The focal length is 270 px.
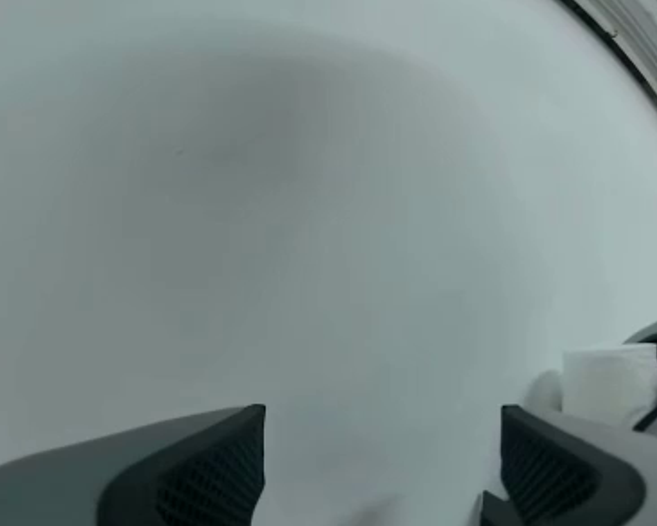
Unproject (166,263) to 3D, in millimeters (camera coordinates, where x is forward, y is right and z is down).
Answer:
(134, -83, -1)

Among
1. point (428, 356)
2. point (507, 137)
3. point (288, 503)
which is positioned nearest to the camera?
point (288, 503)

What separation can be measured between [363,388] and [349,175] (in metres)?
0.127

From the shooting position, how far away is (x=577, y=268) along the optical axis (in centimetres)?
17.4

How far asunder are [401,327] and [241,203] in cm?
11.3

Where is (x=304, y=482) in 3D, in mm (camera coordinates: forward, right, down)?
(114, -16, 109)

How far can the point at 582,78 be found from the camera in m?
0.248

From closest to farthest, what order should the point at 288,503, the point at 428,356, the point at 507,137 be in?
the point at 288,503 < the point at 428,356 < the point at 507,137

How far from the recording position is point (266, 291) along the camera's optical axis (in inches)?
5.50

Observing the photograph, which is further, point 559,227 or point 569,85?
point 569,85

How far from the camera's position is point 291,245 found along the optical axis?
149 millimetres

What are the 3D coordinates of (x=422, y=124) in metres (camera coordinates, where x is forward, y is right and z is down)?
(0.182, 0.066, -0.104)

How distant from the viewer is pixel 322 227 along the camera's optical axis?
6.13 inches

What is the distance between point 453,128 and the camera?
0.186 meters

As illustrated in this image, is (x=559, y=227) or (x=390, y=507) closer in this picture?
(x=390, y=507)

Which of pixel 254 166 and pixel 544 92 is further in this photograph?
pixel 544 92

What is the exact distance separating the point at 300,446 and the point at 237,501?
62 mm

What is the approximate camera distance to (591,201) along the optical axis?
0.635ft

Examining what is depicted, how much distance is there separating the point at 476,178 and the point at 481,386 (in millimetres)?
148

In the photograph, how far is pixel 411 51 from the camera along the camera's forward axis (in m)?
0.203

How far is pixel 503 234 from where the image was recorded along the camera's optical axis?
0.169 metres

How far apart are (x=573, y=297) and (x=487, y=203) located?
0.112 meters

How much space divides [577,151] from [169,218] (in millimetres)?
367
